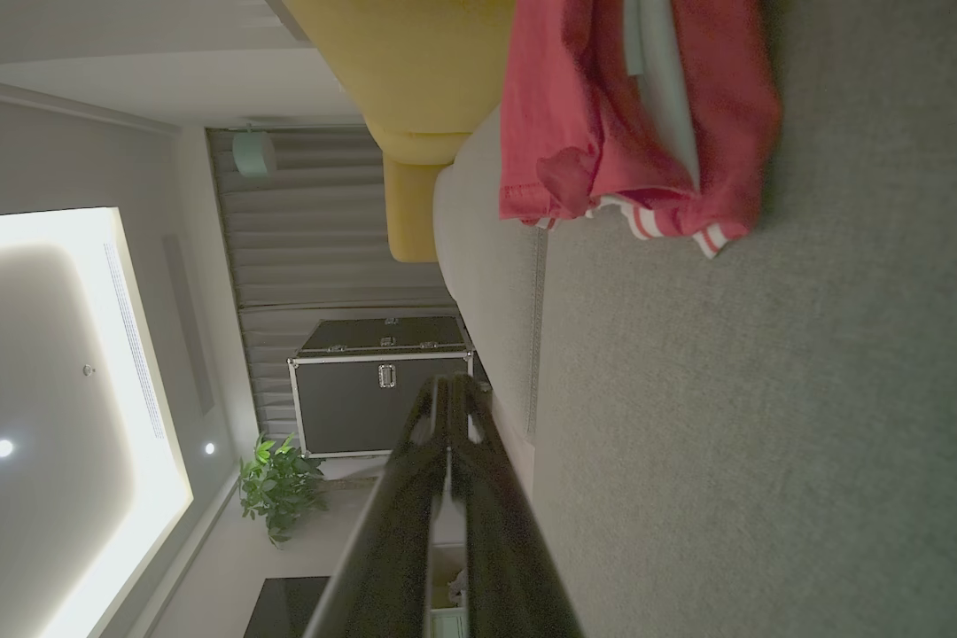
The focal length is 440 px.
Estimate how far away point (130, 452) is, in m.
2.632
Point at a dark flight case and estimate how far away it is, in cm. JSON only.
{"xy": [382, 386], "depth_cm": 281.2}
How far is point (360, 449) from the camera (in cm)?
295.7
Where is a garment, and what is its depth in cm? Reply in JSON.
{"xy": [631, 114], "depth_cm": 14.7}
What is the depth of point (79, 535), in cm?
219.3
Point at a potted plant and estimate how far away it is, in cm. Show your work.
Pixel: (277, 483)
Endpoints: (252, 459), (304, 515)
Size in pixels = √((304 − 252)² + (515 − 459)²) = 76 px
Physical size ≈ 60.8 cm
Distance = focal length × physical size / size in pixels = 440 × 60.8 / 76 = 352.0 cm
